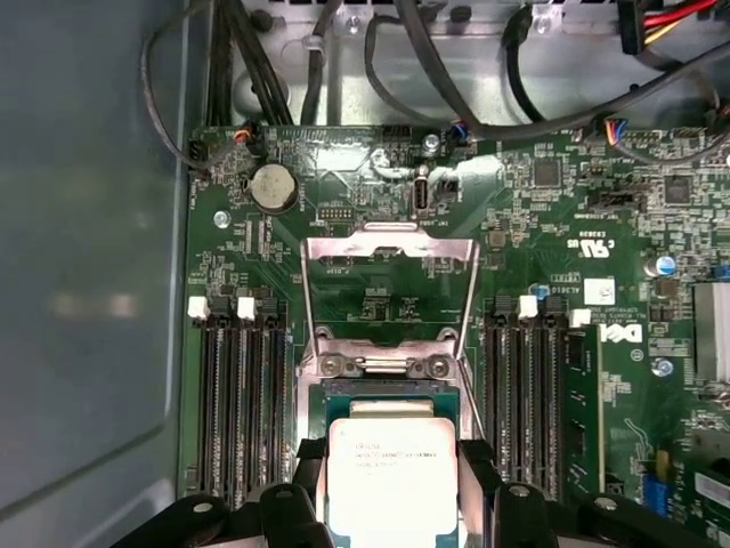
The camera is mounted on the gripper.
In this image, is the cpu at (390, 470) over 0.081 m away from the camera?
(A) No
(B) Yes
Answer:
(B) Yes
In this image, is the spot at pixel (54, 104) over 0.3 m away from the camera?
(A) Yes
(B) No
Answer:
(B) No
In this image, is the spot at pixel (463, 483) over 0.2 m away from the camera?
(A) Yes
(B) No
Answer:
(B) No
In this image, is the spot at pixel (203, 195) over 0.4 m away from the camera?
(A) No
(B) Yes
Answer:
(A) No
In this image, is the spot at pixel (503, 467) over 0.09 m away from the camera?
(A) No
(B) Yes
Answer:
(B) Yes
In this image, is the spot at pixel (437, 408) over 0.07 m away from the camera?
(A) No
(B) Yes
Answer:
(B) Yes
